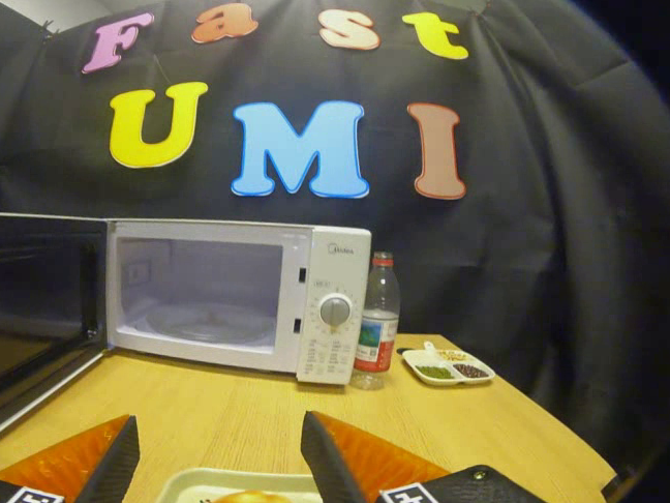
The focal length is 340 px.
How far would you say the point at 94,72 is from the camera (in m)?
0.768

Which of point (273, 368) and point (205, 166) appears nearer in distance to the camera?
point (273, 368)

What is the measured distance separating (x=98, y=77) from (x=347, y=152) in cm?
84.3

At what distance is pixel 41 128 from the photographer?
0.721 metres

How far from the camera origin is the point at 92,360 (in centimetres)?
37.1

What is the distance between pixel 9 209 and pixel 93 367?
82.6 cm

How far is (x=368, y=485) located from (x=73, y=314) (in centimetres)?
44.0

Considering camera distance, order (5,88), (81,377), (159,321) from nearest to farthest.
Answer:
(81,377), (159,321), (5,88)

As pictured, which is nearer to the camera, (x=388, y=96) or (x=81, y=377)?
(x=81, y=377)

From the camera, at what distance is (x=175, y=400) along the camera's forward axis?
0.335 m

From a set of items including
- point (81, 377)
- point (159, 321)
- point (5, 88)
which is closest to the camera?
point (81, 377)

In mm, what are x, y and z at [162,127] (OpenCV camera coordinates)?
(-432, -403, 781)

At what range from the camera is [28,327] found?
240 mm

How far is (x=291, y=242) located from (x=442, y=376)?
13.14 inches

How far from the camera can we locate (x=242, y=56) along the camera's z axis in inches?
32.09

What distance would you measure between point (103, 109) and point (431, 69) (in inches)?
38.80

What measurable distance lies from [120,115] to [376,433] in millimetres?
1047

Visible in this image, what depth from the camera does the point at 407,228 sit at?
0.835 m

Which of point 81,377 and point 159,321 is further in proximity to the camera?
point 159,321

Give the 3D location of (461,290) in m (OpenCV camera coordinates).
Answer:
(0.344, 0.104, 0.855)

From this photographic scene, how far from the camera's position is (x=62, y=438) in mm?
194

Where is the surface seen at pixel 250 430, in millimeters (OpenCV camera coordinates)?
(-77, 216, 305)

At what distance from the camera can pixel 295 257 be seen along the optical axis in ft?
1.438
